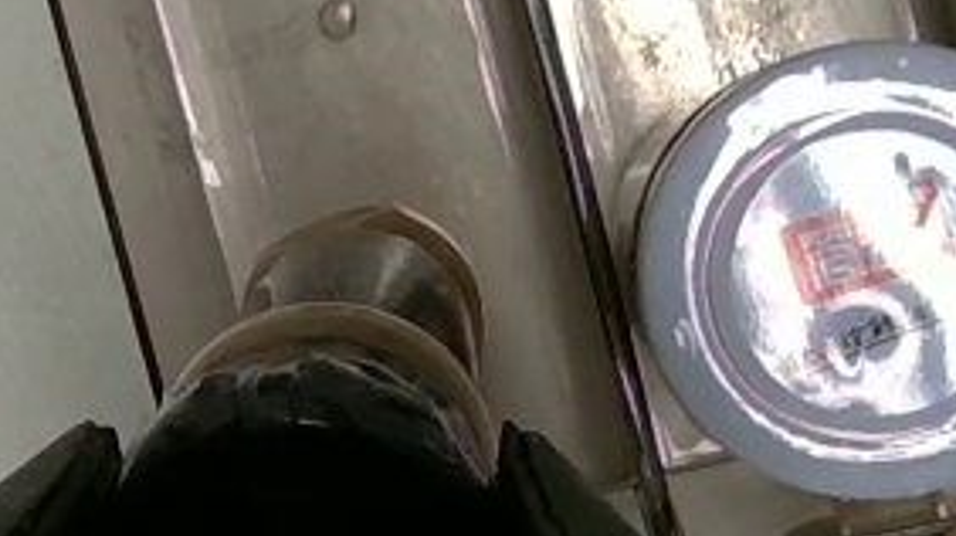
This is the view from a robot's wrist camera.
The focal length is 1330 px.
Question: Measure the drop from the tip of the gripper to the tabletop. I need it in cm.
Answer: The tips are 13.6 cm up.

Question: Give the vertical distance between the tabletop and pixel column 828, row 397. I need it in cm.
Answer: Its height is 9.9 cm.

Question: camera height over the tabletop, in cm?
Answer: It's 28.1 cm up.

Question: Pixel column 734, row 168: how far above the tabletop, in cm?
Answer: It's 9.8 cm up.

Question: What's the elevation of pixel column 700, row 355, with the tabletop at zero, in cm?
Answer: Its height is 9.8 cm.

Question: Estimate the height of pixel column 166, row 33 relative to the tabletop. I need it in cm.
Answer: It's 0.0 cm up.

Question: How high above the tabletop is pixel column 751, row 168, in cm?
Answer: It's 9.8 cm up.

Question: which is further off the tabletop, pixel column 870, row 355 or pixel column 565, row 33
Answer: Pixel column 870, row 355 is higher.

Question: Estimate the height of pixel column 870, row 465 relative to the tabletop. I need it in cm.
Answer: Its height is 9.9 cm.

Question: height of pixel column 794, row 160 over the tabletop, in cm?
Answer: It's 9.9 cm up.

